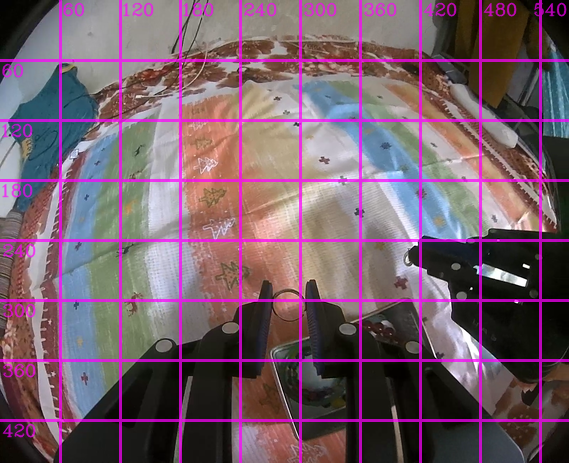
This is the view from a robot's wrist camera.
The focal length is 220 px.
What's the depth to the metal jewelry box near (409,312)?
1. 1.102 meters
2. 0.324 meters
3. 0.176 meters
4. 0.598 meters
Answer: 3
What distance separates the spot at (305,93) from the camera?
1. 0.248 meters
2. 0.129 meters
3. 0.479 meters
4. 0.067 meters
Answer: 3
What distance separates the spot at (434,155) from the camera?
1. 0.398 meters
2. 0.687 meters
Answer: 1
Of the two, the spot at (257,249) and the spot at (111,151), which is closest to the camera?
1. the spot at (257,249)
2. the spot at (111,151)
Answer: 1
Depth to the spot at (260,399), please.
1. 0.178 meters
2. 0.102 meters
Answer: 1
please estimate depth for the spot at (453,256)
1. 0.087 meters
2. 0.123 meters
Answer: 2
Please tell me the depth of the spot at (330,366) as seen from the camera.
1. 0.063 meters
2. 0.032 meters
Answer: 1
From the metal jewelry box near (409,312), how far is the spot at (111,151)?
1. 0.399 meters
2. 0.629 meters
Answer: 2
